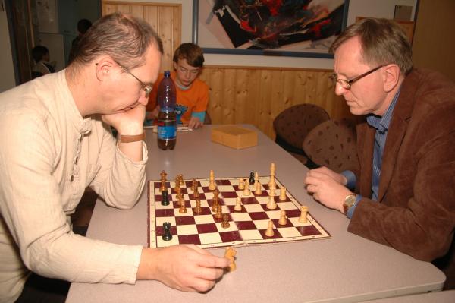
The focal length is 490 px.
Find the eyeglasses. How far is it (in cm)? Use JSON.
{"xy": [350, 82], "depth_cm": 134.8}
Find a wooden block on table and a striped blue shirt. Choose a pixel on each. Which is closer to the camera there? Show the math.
Wooden block on table: at (234, 137), depth ≈ 181.2 cm
Striped blue shirt: at (376, 152), depth ≈ 148.6 cm
Depths: 148.6 < 181.2
Closer: striped blue shirt
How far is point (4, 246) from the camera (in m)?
1.205
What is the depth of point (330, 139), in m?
1.900
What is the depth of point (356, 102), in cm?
137.8
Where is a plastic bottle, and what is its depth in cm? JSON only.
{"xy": [167, 113], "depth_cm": 186.0}
